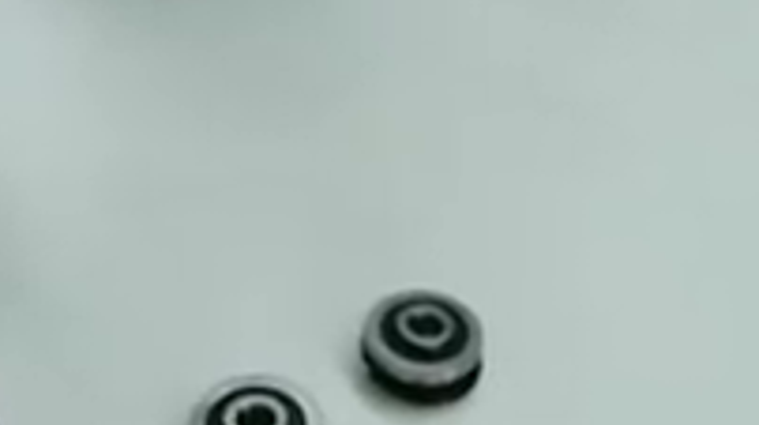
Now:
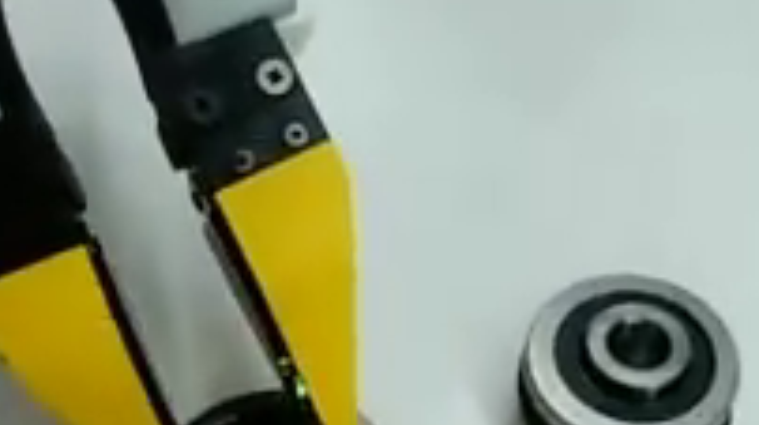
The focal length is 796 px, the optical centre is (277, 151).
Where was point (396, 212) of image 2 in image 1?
[259, 271]
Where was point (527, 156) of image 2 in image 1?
[332, 225]
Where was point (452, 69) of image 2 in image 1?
[267, 169]
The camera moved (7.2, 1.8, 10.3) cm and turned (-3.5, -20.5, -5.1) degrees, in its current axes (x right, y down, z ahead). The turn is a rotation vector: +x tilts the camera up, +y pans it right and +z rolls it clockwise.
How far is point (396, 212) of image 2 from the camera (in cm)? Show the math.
Match in image 1: (259, 271)
Lens distortion: small
Corrected for the turn = (259, 271) rotated by (3.5, 20.5, 5.1) degrees = (544, 238)
Shift in x = 544 - 396 = 148 px
Pixels from centre = 544 - 277 = 267 px
Depth = (focal length * move right - pixels from centre * move ahead) / shift = (796 * 7.2 - 267 * 10.3) / 148 = (5731.2 - 2750.1) / 148 = 2981.1 / 148 = 20.1 cm
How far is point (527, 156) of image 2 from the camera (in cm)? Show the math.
Match in image 1: (332, 225)
Lens distortion: too large to triangulate
Depth by eye: about 21.2 cm
